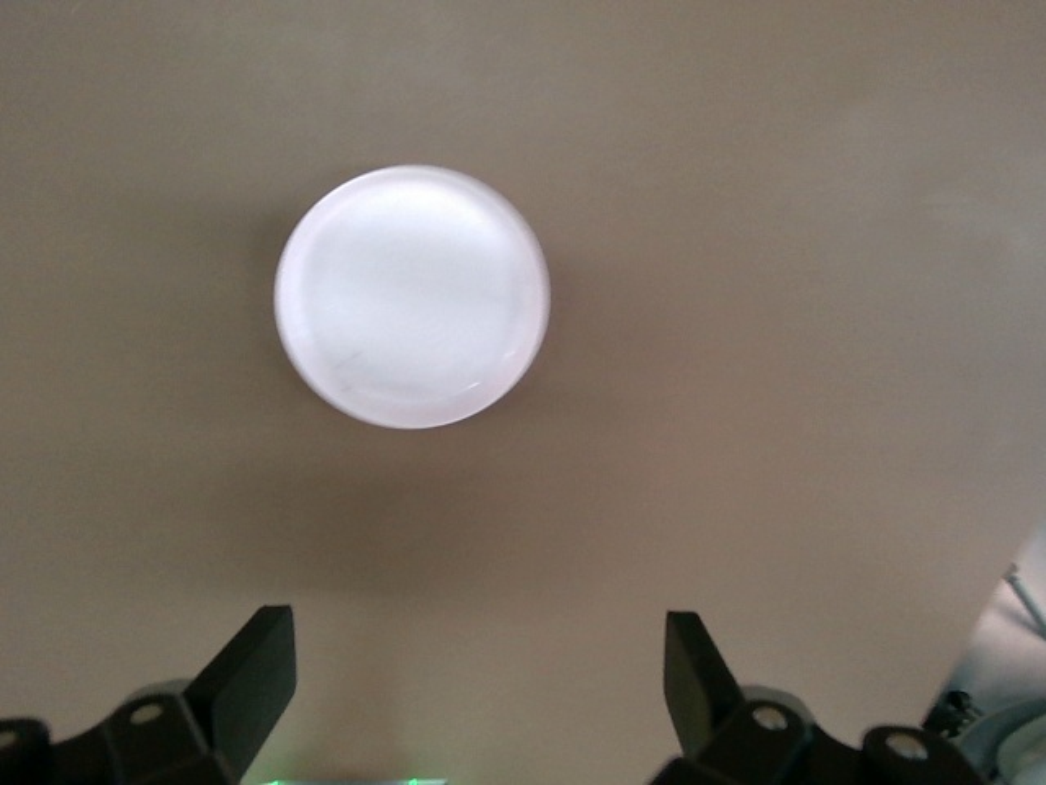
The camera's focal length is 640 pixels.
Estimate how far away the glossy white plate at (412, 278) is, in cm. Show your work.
True size ≈ 18.8 cm
Opposite edges: (275, 296), (548, 296)
Size in pixels = 548 − 275 = 273 px
Distance = focal length × true size / size in pixels = 640 × 18.8 / 273 = 44.1 cm
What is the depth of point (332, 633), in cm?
54.6
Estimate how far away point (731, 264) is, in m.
0.495
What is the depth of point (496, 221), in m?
0.441
